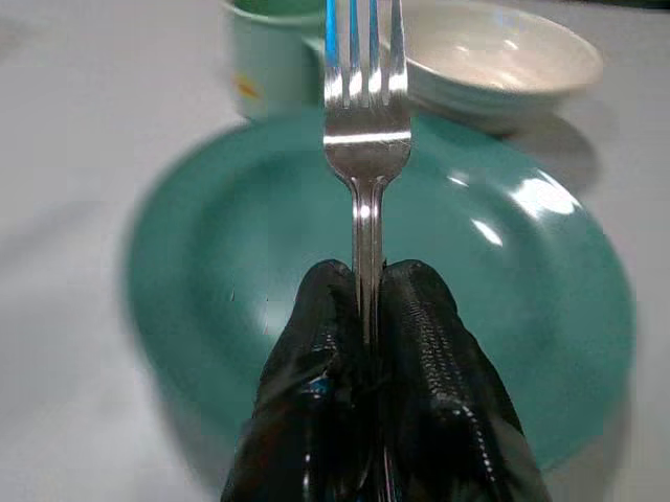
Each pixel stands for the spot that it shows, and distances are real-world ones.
| straight-line distance the spot at [566, 223] to the spot at [142, 383] | 22 cm |
| the spot at [647, 258] distance from lens | 25 cm |
| the spot at [142, 410] vs the silver fork at [364, 126] nearer | the silver fork at [364, 126] |
| distance camera to the spot at [39, 237] | 23 cm |
| the spot at [566, 223] vs the spot at [142, 383] nearer camera | the spot at [142, 383] |
| the spot at [107, 130] or the spot at [418, 206] farther away | the spot at [107, 130] |
| the spot at [418, 206] to the silver fork at [364, 126] straight line | 14 cm |
